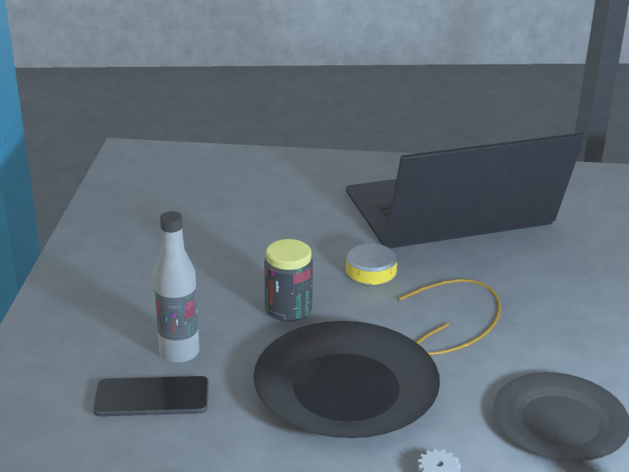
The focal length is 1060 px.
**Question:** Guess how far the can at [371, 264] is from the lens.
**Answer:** 174 cm

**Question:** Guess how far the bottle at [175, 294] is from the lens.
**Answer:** 151 cm

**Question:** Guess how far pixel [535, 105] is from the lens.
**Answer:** 459 cm

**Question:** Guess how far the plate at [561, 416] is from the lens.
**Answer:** 147 cm

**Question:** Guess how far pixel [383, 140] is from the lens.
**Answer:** 427 cm

